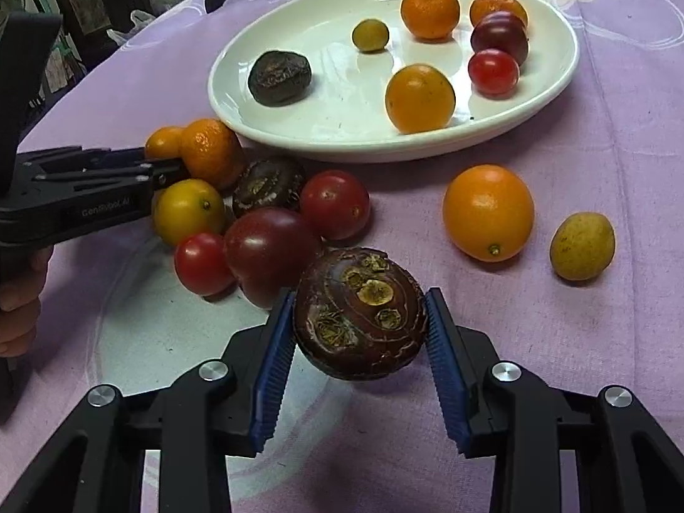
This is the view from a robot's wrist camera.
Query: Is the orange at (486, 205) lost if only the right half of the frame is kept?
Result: no
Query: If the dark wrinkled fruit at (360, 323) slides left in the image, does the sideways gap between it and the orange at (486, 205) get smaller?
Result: no
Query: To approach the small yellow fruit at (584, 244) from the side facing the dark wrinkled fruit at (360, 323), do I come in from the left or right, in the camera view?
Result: left
